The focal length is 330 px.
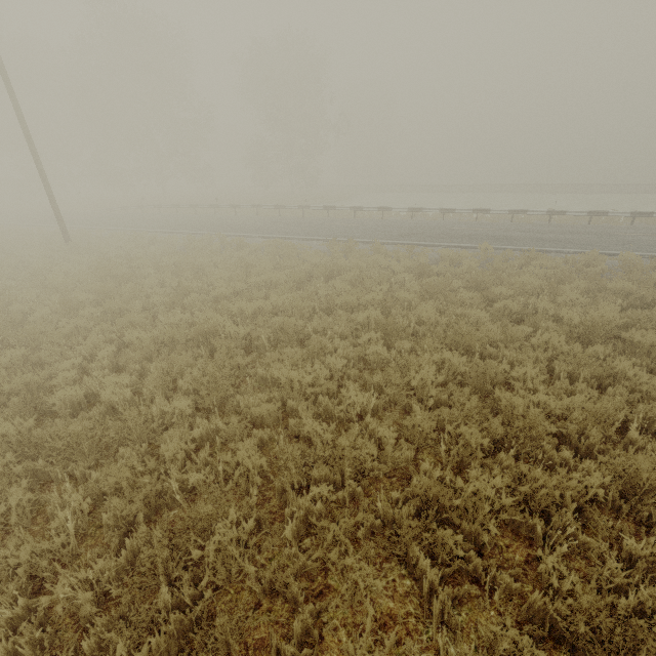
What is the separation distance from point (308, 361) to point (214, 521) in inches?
131

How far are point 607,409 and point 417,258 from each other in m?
8.84

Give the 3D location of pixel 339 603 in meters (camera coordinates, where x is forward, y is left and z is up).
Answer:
(2.84, -0.10, -2.38)

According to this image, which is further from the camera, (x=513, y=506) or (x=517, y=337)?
(x=517, y=337)

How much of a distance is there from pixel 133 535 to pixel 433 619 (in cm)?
296

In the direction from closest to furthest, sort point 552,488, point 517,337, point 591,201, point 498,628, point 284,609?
point 498,628 < point 284,609 < point 552,488 < point 517,337 < point 591,201

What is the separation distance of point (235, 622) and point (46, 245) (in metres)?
21.0

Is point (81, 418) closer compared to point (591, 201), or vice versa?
point (81, 418)

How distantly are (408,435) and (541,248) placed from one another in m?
13.1

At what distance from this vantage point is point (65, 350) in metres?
6.79

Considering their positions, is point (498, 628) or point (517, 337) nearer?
point (498, 628)

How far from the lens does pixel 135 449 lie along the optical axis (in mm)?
4449

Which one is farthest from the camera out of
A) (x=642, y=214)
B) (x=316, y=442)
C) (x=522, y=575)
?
(x=642, y=214)

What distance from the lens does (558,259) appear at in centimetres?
1248

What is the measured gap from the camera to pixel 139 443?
4.86 m

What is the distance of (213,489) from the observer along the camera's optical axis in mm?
3941

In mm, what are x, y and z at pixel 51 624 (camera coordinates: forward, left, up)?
(2953, 2487, -2672)

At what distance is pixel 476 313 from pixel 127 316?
8704 millimetres

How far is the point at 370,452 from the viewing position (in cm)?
397

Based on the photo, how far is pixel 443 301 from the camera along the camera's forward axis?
8.77 meters

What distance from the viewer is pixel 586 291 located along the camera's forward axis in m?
9.57
